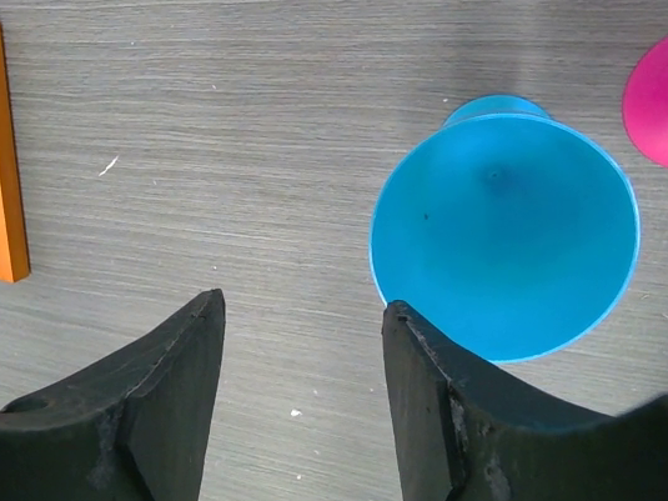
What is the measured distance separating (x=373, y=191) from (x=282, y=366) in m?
0.157

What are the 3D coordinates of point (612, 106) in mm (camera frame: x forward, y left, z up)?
(298, -152, 78)

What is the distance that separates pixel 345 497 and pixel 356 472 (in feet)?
0.095

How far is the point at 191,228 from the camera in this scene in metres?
0.402

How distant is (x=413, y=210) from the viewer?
22.9cm

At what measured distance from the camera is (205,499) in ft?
1.605

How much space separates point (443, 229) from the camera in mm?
251

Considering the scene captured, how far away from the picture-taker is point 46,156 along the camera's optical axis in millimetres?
421

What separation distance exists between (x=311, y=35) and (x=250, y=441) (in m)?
0.321

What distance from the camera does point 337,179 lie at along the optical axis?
357 mm

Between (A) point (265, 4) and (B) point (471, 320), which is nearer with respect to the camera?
(B) point (471, 320)

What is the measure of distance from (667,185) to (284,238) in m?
0.235

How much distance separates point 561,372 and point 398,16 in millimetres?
244

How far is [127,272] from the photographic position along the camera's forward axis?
434 mm

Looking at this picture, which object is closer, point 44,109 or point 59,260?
point 44,109

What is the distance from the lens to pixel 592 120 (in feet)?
0.994

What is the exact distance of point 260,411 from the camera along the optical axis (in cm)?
43.7

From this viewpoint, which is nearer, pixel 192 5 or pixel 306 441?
pixel 192 5

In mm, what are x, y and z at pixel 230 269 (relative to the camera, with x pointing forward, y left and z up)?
(403, 78, -14)

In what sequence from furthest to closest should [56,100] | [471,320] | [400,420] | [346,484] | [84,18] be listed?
[346,484] → [56,100] → [84,18] → [471,320] → [400,420]

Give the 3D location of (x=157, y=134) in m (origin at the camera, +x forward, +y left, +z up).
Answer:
(0.386, 0.128, 0.085)

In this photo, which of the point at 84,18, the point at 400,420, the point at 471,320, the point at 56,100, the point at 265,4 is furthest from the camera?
the point at 56,100

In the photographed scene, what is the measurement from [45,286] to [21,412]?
46.0 centimetres
